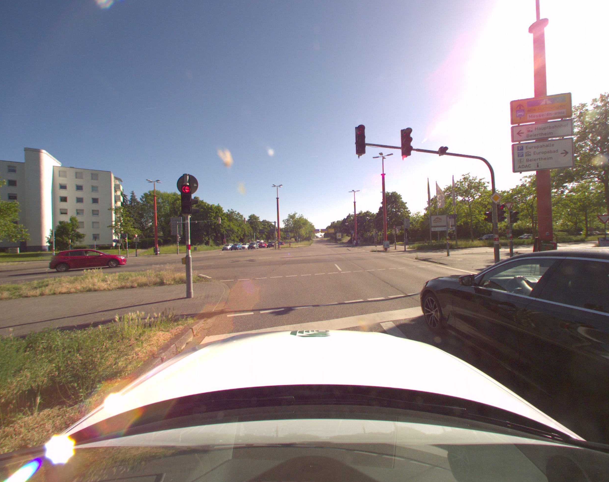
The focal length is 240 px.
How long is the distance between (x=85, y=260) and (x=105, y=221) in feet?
169

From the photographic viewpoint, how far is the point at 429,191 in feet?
113

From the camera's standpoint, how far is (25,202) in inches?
1982

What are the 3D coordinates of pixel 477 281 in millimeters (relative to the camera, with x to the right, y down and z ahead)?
(2179, 505, 2987)

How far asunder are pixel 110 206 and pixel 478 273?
73143 millimetres

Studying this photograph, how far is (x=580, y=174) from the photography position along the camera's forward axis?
72.1ft

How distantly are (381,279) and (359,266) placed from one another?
477 centimetres

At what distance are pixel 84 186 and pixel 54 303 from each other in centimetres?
6617

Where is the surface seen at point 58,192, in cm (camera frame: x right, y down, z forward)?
(-5380, -1048, 5284)

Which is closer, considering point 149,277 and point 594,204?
point 149,277

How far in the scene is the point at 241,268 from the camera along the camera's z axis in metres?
13.8

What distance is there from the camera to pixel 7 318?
17.9 ft

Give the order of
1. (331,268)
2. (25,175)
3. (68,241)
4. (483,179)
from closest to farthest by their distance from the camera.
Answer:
(331,268) < (483,179) < (68,241) < (25,175)

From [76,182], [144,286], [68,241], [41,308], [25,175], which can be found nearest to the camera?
[41,308]

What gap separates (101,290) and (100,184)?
6440cm

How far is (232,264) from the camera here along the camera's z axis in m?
16.4

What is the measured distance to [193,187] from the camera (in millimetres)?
6980

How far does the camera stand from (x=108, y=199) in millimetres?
57136

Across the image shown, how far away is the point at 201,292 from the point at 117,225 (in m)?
53.9

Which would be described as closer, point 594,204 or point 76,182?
point 594,204

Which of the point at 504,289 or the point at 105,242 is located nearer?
the point at 504,289

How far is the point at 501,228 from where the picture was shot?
73841 millimetres

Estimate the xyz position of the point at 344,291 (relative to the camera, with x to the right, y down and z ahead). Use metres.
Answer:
(1.22, 1.50, 7.23)
